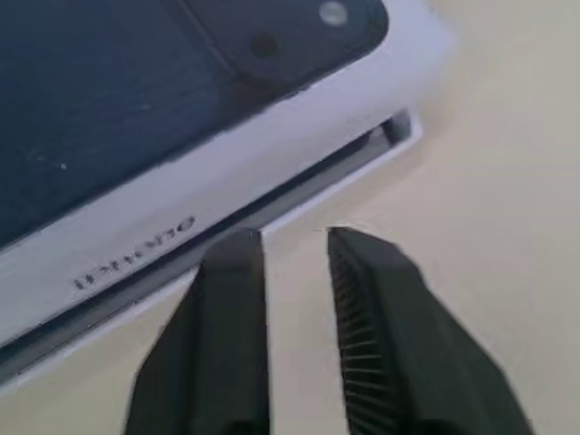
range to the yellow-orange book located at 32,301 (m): Yellow-orange book not found
